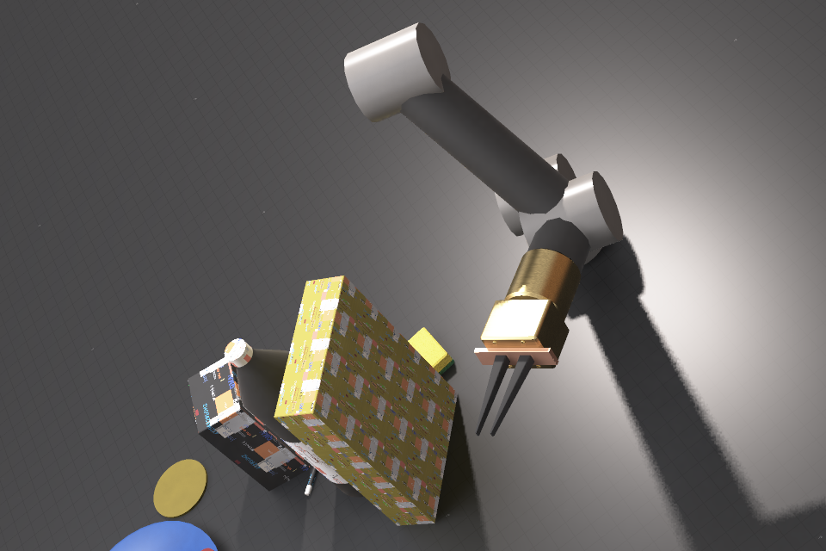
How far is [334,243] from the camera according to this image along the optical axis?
2.50m

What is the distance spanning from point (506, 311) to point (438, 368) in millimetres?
477

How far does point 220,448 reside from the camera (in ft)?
7.25

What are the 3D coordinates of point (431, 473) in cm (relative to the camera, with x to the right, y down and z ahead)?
(2.3, 24.8, 214.1)

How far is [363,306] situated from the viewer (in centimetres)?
205.0

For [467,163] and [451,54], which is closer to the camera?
[467,163]

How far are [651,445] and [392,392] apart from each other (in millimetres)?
320

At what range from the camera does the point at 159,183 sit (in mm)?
2778

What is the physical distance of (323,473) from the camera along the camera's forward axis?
2.18 m

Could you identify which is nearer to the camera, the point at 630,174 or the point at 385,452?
the point at 385,452

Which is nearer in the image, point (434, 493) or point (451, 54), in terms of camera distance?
point (434, 493)

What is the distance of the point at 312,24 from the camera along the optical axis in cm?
280.7

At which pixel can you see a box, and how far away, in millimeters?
(366, 402), 2029 millimeters

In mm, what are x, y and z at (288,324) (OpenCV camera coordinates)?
(-179, 70, 2454)

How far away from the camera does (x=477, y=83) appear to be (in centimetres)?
253.3

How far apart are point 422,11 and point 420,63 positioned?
896 mm

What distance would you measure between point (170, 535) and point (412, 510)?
39.6 cm

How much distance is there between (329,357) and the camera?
197.0 cm
